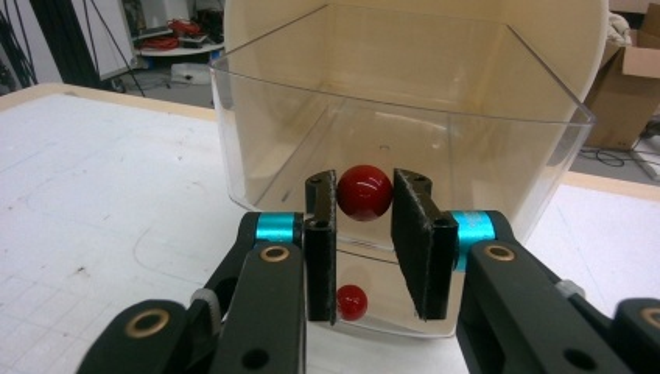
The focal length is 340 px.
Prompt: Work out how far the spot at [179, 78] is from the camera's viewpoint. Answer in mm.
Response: About 2306mm

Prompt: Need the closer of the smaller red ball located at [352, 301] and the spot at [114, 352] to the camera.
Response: The spot at [114, 352]

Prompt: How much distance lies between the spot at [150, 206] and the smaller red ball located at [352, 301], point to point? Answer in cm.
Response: About 22.1cm

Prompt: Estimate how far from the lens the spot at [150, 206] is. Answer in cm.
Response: About 29.9cm

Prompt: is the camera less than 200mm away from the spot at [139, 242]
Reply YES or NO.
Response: NO

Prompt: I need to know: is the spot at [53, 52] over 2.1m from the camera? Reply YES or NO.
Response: NO

